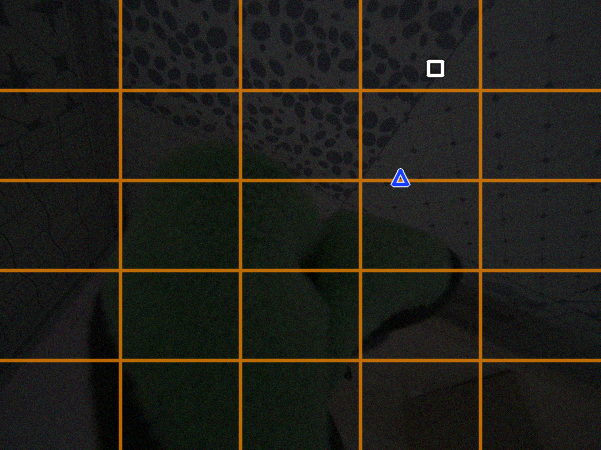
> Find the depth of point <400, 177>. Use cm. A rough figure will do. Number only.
38
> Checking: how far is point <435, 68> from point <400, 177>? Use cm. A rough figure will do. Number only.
13
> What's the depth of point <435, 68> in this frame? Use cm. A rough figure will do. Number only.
29
